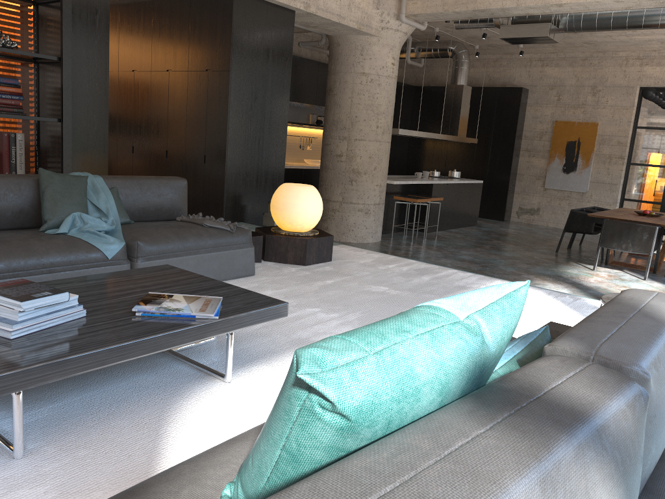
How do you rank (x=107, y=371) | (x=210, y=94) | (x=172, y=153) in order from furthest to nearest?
(x=172, y=153) > (x=210, y=94) > (x=107, y=371)

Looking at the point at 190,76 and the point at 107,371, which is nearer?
the point at 107,371

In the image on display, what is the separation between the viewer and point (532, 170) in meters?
13.2

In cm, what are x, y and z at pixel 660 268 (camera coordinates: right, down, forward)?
(509, 29, 892)

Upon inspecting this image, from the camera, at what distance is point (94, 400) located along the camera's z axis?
7.16ft

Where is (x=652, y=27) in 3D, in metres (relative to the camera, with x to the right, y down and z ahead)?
(3.91, -2.71, 7.04)

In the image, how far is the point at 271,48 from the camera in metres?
6.81

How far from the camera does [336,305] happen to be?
376cm

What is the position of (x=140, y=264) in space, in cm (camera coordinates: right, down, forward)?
(-118, 9, 355)

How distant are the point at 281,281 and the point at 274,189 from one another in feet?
10.5

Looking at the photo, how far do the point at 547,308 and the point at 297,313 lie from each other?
187 centimetres

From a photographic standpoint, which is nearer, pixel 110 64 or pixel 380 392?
pixel 380 392

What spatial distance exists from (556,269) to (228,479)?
7.74 m

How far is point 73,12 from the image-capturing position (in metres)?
4.89

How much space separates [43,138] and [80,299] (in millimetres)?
3626

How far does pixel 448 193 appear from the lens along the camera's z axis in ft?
35.6

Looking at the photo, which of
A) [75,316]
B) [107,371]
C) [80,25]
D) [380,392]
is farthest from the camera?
[80,25]

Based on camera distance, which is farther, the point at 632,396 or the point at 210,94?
the point at 210,94

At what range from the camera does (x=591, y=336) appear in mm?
1250

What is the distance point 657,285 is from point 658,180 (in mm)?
5344

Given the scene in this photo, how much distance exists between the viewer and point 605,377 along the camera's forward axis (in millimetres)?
1034

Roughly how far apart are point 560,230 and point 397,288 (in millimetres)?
9475

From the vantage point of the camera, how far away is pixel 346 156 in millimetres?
8629
